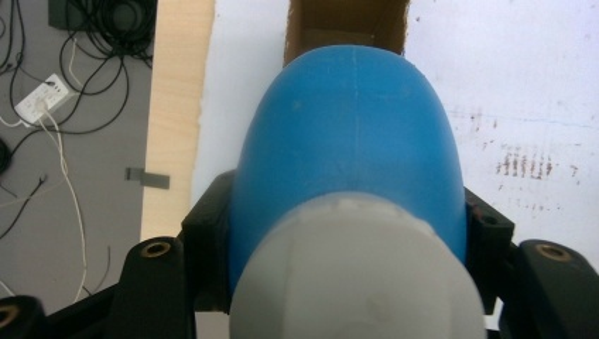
Distance of the box at x=346, y=23 from the lens (cm)?
37.9
Guess how far the bottle at x=353, y=134 is from the lens. (in cm)
6.9
Please identify which of the spot at x=58, y=60 and the spot at x=218, y=95 is nearest the camera.
spot at x=218, y=95
